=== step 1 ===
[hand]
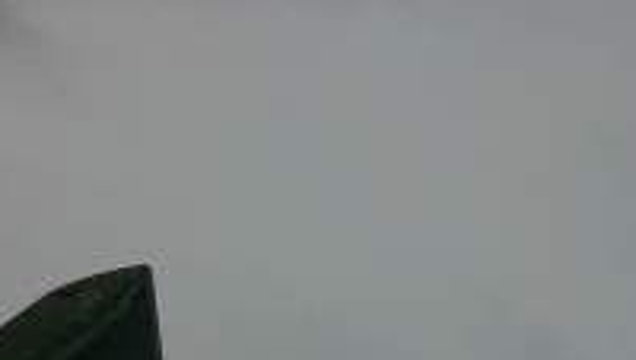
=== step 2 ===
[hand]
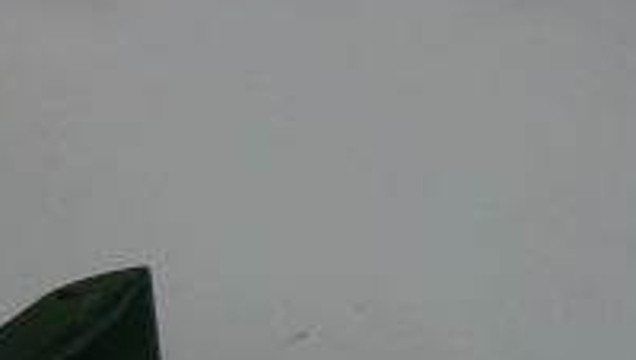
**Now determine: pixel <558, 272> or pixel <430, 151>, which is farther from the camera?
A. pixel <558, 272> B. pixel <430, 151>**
B

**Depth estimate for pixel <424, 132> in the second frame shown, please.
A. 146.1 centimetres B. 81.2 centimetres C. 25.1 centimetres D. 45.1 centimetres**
C

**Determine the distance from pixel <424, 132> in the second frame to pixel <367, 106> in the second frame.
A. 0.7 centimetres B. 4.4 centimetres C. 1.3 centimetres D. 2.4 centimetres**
D

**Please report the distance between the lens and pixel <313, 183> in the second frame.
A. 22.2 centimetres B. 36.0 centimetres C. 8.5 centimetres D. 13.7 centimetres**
A

